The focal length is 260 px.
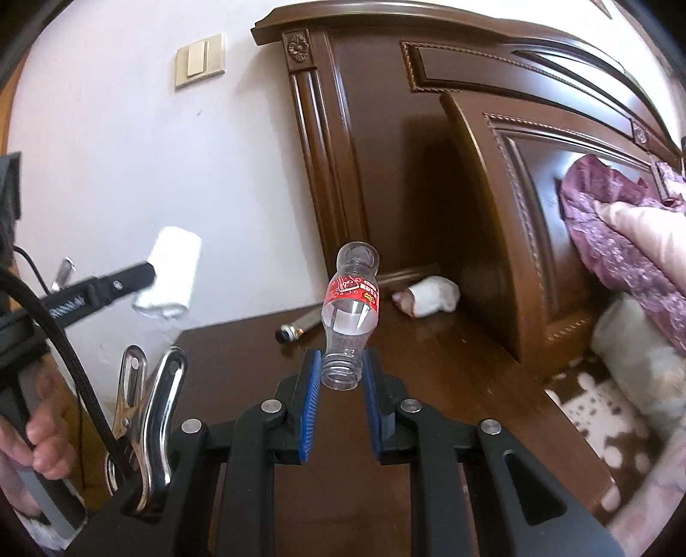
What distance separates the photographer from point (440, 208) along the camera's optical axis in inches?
13.66

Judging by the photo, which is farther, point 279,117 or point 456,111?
point 279,117

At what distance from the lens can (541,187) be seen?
0.742ft

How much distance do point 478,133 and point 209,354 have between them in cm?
43.9

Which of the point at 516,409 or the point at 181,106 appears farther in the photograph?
the point at 181,106

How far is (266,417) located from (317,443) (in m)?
0.137

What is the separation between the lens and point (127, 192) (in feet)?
1.036

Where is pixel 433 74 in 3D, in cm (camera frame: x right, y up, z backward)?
(12.8, 29.9, -26.8)

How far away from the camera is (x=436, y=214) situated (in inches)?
14.21

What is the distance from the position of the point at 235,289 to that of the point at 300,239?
0.444 feet

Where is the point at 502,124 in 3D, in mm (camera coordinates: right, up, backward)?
(190, 192, -227)

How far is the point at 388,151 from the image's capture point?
1.056 ft

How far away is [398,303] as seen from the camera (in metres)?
0.350

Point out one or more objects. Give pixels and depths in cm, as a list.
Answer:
- red label [350, 300]: 13.6 cm
- nightstand [428, 364]: 24.4 cm
- carved wooden headboard [471, 150]: 23.0 cm
- small dark cylinder [296, 332]: 32.6 cm

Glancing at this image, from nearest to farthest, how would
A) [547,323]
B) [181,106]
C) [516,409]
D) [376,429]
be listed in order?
1. [376,429]
2. [516,409]
3. [547,323]
4. [181,106]

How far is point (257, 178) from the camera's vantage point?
0.344m

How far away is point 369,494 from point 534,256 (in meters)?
0.264

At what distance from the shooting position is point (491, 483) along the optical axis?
1.71 inches
